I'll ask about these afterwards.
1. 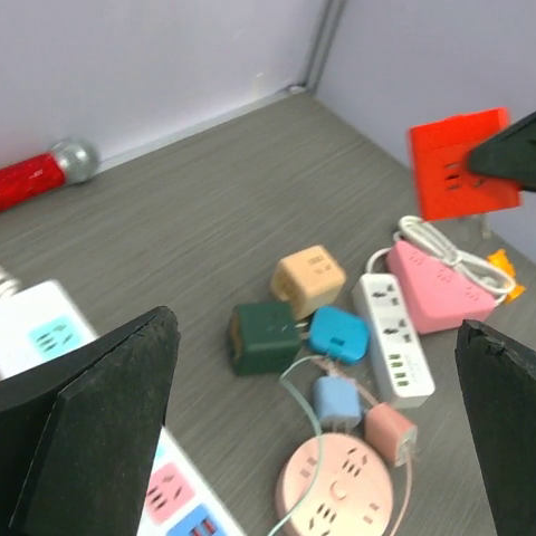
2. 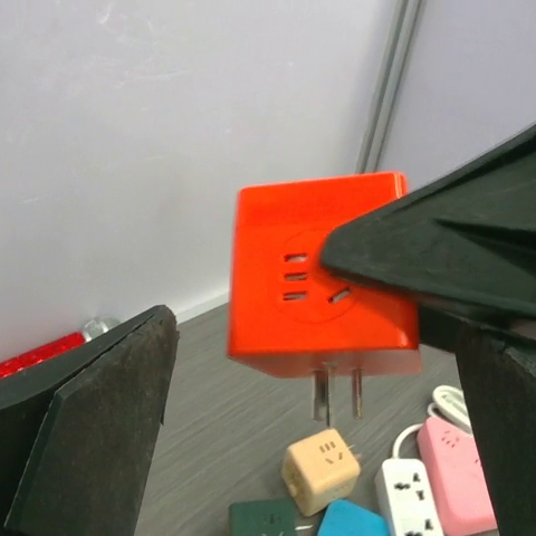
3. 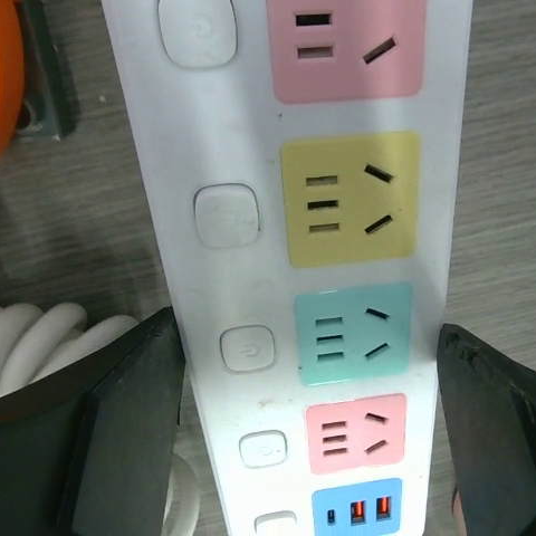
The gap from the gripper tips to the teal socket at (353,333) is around 26 mm.
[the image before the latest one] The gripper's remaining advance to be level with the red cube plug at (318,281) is 10 mm.
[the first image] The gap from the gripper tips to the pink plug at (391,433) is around 334 mm.
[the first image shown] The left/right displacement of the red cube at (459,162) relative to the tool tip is 81 mm to the right.
